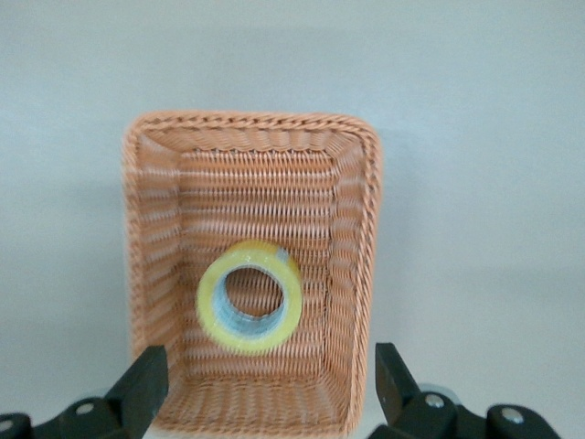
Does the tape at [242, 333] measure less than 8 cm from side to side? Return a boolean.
False
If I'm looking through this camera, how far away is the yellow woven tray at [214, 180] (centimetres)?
38.7 cm from the camera.
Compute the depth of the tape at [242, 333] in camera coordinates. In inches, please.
Its depth is about 15.1 in.
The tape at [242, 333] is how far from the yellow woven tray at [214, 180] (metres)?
Approximately 0.169 m.
